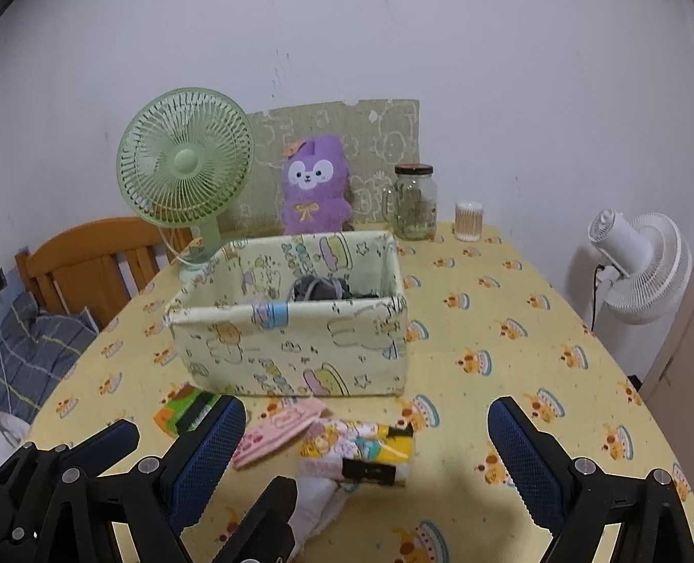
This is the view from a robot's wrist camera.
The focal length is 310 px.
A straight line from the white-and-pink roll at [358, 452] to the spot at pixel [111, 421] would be 26.3cm long.
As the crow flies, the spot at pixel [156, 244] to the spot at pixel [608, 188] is 119.7cm.
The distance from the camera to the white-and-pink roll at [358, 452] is 16.9cm.
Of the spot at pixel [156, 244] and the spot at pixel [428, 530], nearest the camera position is the spot at pixel [428, 530].
